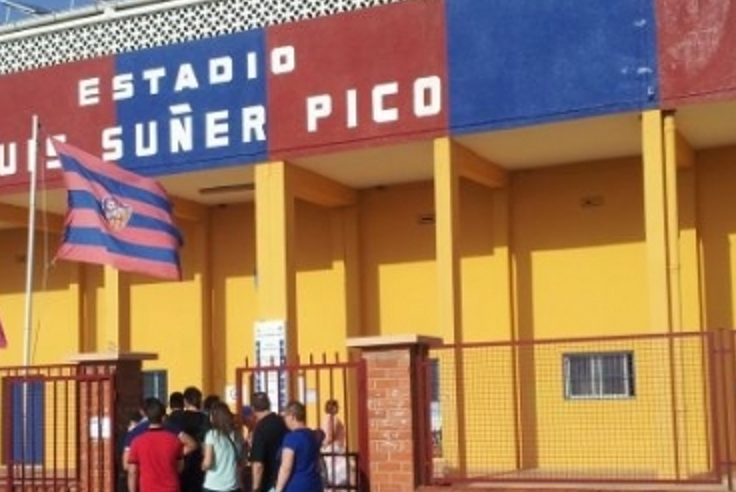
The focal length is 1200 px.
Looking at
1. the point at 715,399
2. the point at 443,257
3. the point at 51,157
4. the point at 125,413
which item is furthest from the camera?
the point at 51,157

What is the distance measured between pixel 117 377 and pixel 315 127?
19.2ft

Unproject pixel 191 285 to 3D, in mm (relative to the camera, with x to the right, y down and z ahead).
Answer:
(-3137, 691, 21147)

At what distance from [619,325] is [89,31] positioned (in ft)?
31.1

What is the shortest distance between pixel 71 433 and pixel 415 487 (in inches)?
161

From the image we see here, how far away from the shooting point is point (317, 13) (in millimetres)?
17425

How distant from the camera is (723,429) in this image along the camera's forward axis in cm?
1083

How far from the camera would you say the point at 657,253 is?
49.3 ft

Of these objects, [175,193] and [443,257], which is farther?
[175,193]

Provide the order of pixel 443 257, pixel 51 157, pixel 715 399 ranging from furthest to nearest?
pixel 51 157 → pixel 443 257 → pixel 715 399

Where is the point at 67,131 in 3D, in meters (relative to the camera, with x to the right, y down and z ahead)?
(-4.80, -1.83, 19.06)

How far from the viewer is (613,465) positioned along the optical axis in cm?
1133

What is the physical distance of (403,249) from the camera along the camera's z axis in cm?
1963

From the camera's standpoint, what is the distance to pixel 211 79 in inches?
712

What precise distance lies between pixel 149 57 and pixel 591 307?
25.5 ft

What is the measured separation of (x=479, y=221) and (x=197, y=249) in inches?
204

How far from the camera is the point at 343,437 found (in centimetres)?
1298

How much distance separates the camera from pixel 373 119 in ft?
55.5

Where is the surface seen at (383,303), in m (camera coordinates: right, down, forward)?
(0.25, 0.94, 19.77)

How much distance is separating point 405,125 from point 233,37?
10.4 feet

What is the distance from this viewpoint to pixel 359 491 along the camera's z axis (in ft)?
38.8

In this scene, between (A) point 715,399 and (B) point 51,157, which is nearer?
(A) point 715,399

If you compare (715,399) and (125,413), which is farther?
(125,413)
